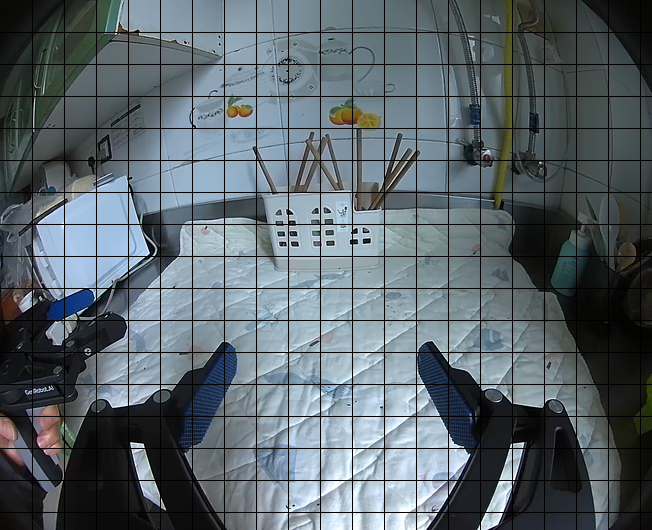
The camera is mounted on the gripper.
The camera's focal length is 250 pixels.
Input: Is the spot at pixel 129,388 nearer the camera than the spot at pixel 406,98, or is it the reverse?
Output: spot at pixel 129,388
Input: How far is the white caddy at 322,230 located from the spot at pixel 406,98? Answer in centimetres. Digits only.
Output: 31.0
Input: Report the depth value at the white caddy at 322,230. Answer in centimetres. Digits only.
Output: 40.8
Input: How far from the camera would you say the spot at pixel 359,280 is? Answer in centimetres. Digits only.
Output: 41.1
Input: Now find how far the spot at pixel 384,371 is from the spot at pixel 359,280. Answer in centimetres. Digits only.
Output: 18.5
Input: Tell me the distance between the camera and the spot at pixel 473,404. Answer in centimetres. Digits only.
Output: 6.1
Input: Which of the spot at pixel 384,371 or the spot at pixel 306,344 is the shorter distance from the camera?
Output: spot at pixel 384,371
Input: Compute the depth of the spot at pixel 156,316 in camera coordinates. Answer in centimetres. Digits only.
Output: 36.0
